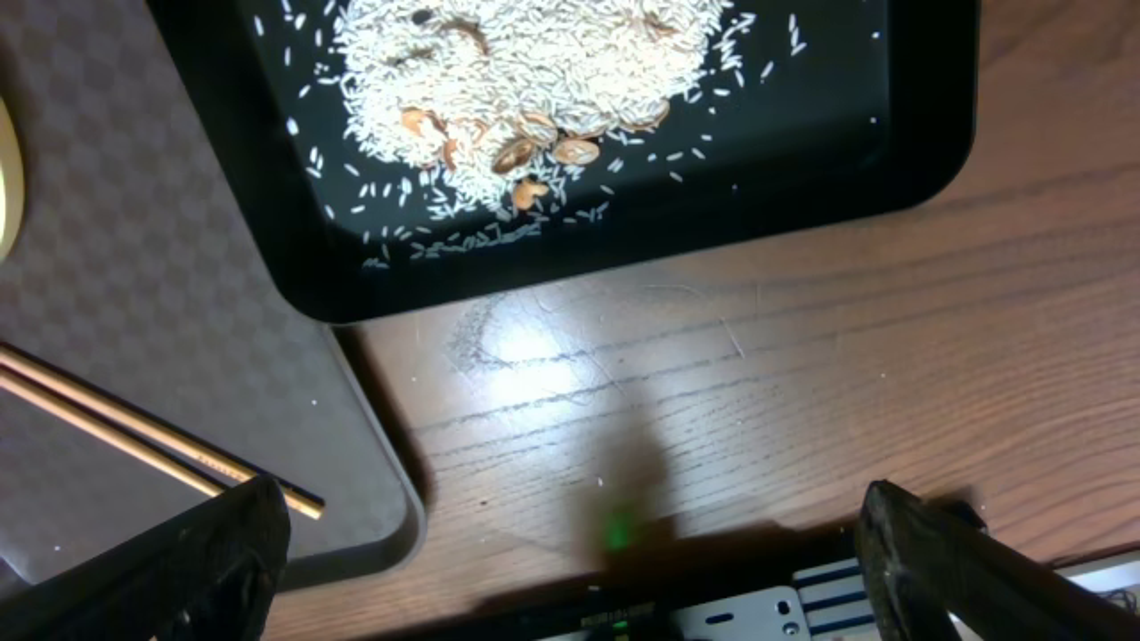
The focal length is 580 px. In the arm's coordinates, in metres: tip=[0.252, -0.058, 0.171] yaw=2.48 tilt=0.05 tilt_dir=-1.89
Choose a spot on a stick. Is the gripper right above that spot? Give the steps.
Stick: at (200, 453)
Where the gripper would land: (573, 262)
Error right in the image: about -0.207 m
Error up in the image: about -0.122 m
Image right, in the arm's axes = (cos(yaw), sin(yaw)) = (cos(2.48), sin(2.48)) = (-0.789, 0.614)
Image up, in the arm's axes = (-sin(yaw), cos(yaw)) = (-0.614, -0.789)
Move = error right * image right + error up * image up = -0.207 * (-0.789, 0.614) + (-0.122) * (-0.614, -0.789) = (0.238, -0.031) m
Goal = tip + move = (0.252, -0.058) + (0.238, -0.031) = (0.490, -0.089) m
Length of the move = sqrt(0.238^2 + (-0.031)^2) = 0.240 m
Lined up (within 0.02 m)? 0.240 >= 0.02, so no
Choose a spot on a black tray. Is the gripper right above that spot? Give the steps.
Black tray: at (841, 143)
Where the gripper would land: (573, 262)
Error right in the image: about 0.112 m
Error up in the image: about 0.047 m
Image right, in the arm's axes = (cos(yaw), sin(yaw)) = (cos(2.48), sin(2.48)) = (-0.789, 0.614)
Image up, in the arm's axes = (-sin(yaw), cos(yaw)) = (-0.614, -0.789)
Move = error right * image right + error up * image up = 0.112 * (-0.789, 0.614) + 0.047 * (-0.614, -0.789) = (-0.117, 0.032) m
Goal = tip + move = (0.252, -0.058) + (-0.117, 0.032) = (0.135, -0.026) m
Length of the move = sqrt((-0.117)^2 + 0.032^2) = 0.121 m
Lined up (within 0.02 m)? 0.121 >= 0.02, so no
